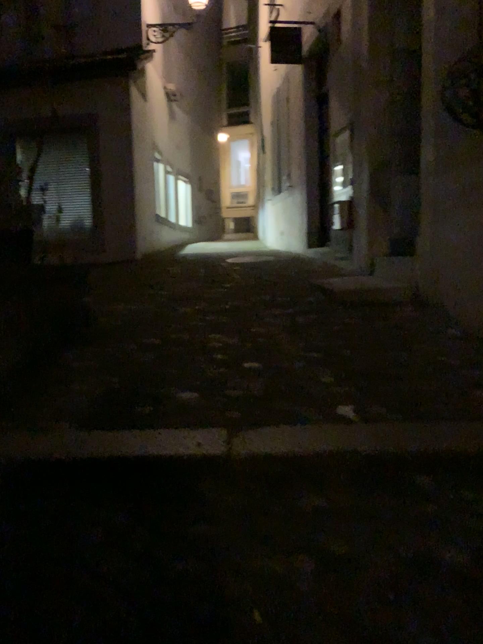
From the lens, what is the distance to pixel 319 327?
3695mm

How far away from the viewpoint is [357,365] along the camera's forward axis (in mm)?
2996

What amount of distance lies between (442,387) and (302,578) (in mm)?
1486

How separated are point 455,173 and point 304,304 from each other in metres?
1.46

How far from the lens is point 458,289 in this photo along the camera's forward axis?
3631 mm

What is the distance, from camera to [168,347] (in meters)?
3.28

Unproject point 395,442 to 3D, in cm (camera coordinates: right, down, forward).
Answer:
(62, 51, 214)

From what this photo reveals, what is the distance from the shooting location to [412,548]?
1638mm

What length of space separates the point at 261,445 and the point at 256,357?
1047 mm

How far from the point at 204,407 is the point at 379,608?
3.99 feet

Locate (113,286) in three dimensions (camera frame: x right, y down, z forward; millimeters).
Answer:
(-1153, -255, 4848)

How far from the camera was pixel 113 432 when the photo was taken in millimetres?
2201

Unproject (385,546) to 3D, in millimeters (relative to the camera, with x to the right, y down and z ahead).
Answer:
(445, 712, 1648)

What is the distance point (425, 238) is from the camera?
4141 mm

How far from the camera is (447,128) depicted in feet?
12.1

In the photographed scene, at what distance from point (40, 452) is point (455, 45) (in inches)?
142

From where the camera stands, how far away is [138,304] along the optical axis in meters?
4.26
